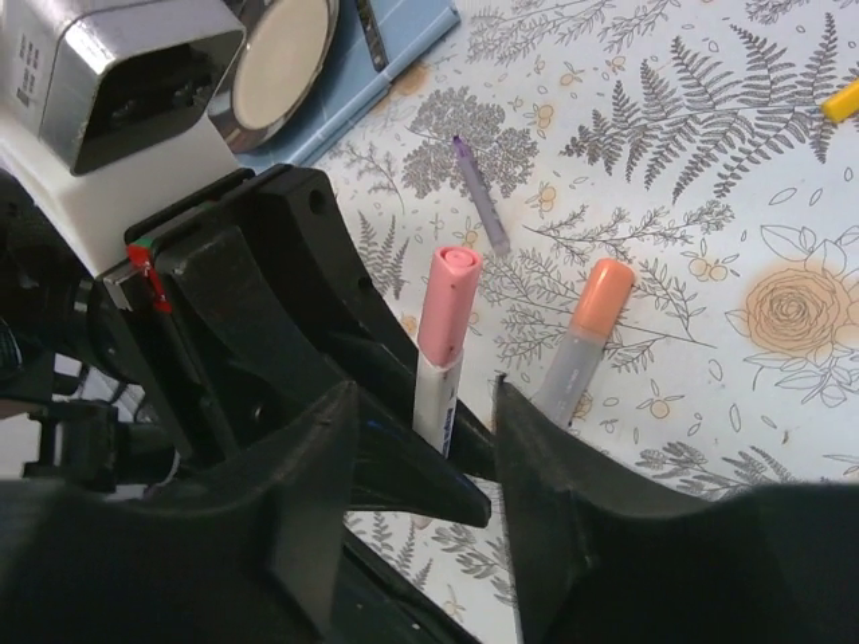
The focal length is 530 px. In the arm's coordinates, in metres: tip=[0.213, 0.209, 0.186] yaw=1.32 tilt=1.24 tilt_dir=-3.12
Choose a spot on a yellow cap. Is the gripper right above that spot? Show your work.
Yellow cap: at (839, 106)
Where the gripper would land: (431, 396)
Gap right in the picture ~ 0.115 m
Gap up in the picture ~ 0.143 m
Picture right, in the arm's axes = (cos(yaw), sin(yaw)) = (cos(1.32), sin(1.32)) = (0.248, 0.969)
Picture up, in the arm's axes = (-sin(yaw), cos(yaw)) = (-0.969, 0.248)
Move = gap right * picture right + gap up * picture up = 0.115 * (0.248, 0.969) + 0.143 * (-0.969, 0.248) = (-0.110, 0.147) m
New position = tip + move = (0.213, 0.209) + (-0.110, 0.147) = (0.103, 0.356) m
Length of the move = sqrt((-0.110)**2 + 0.147**2) = 0.184 m
Lined up (within 0.02 m)? 0.184 >= 0.02, so no
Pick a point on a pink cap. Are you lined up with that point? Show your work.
Pink cap: at (454, 271)
Where the gripper would land: (431, 396)
Gap right in the picture ~ 0.025 m
Gap up in the picture ~ 0.025 m
Picture right, in the arm's axes = (cos(yaw), sin(yaw)) = (cos(1.32), sin(1.32)) = (0.248, 0.969)
Picture up, in the arm's axes = (-sin(yaw), cos(yaw)) = (-0.969, 0.248)
Move = gap right * picture right + gap up * picture up = 0.025 * (0.248, 0.969) + 0.025 * (-0.969, 0.248) = (-0.018, 0.030) m
New position = tip + move = (0.213, 0.209) + (-0.018, 0.030) = (0.195, 0.239) m
Length of the move = sqrt((-0.018)**2 + 0.030**2) = 0.035 m
Lined up (within 0.02 m)? 0.035 >= 0.02, so no
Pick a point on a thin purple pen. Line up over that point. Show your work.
Thin purple pen: at (475, 184)
Where the gripper would land: (431, 396)
Gap right in the picture ~ -0.081 m (measured in the arm's xy plane; from this camera angle, the point appears right of the landing spot)
Gap up in the picture ~ 0.171 m
Picture right, in the arm's axes = (cos(yaw), sin(yaw)) = (cos(1.32), sin(1.32)) = (0.248, 0.969)
Picture up, in the arm's axes = (-sin(yaw), cos(yaw)) = (-0.969, 0.248)
Move = gap right * picture right + gap up * picture up = -0.081 * (0.248, 0.969) + 0.171 * (-0.969, 0.248) = (-0.186, -0.036) m
New position = tip + move = (0.213, 0.209) + (-0.186, -0.036) = (0.027, 0.173) m
Length of the move = sqrt((-0.186)**2 + (-0.036)**2) = 0.189 m
Lined up before moving (within 0.02 m)? 0.189 >= 0.02, so no
